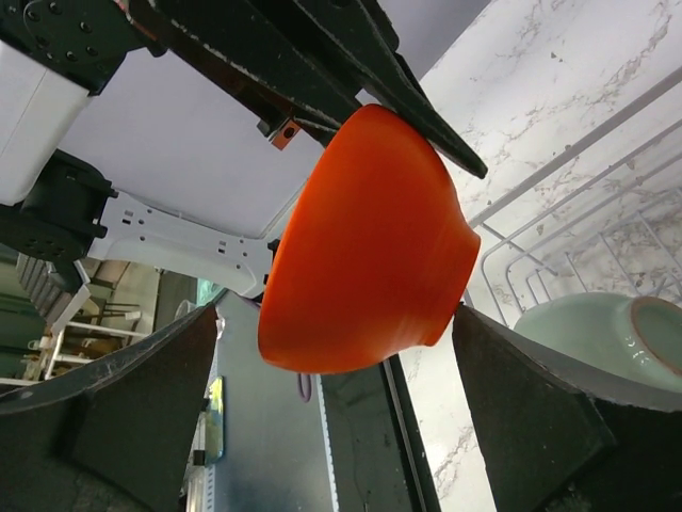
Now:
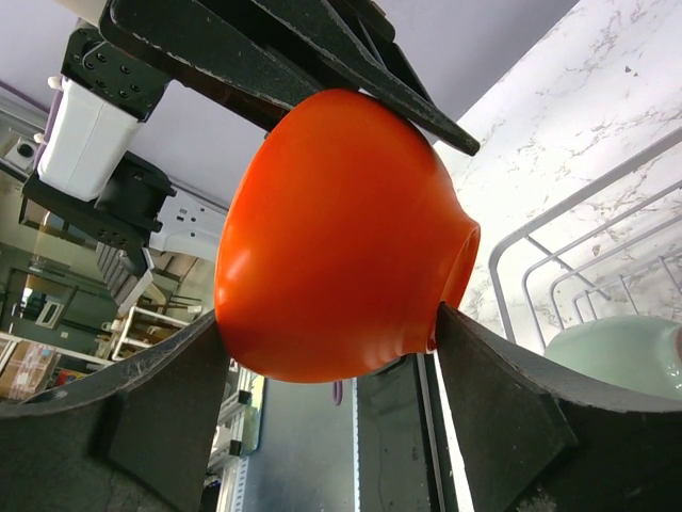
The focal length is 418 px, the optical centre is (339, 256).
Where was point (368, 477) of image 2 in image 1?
[342, 469]
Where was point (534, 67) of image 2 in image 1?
[466, 53]
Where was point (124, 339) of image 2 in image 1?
[56, 356]
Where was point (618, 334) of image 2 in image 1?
[578, 313]
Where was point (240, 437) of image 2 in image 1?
[203, 446]
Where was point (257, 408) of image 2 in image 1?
[218, 414]
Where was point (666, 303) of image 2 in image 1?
[606, 274]
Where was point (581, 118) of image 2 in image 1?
[515, 103]
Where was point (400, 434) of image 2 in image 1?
[370, 423]
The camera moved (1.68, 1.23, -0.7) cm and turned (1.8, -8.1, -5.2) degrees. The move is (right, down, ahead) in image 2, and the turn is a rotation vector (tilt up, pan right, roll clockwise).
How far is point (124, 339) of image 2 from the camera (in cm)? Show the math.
Match in image 1: (56, 356)
Lens distortion: small
Without the rotation = (56, 356) rotated by (-1.8, 8.1, 5.2) degrees = (126, 340)
Parallax in x = 126 - 124 = 2 px, too small to triangulate
Estimated depth: about 376.5 cm
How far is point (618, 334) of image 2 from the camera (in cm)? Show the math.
Match in image 1: (578, 313)
Lens distortion: small
Without the rotation = (578, 313) rotated by (-1.8, 8.1, 5.2) degrees = (658, 359)
Parallax in x = 658 - 618 = 40 px
Pixels from centre = 658 - 339 = 319 px
Depth = (focal length * move right - pixels from centre * move ahead) / parallax = (418 * 1.68 - 319 * (-0.7)) / 40 = (702.24 - (-223.3)) / 40 = 925.54 / 40 = 23.1 cm
